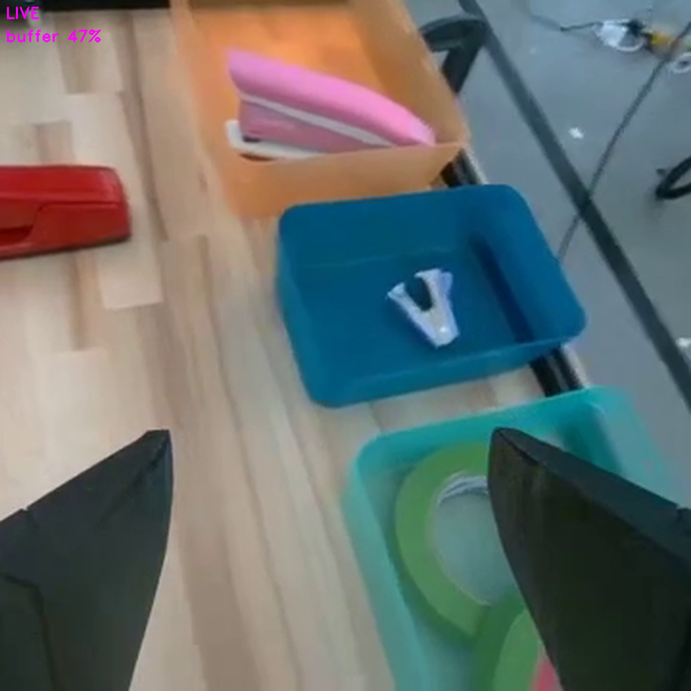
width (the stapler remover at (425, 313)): 5 cm
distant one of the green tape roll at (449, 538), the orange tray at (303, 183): The orange tray
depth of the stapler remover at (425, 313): 45 cm
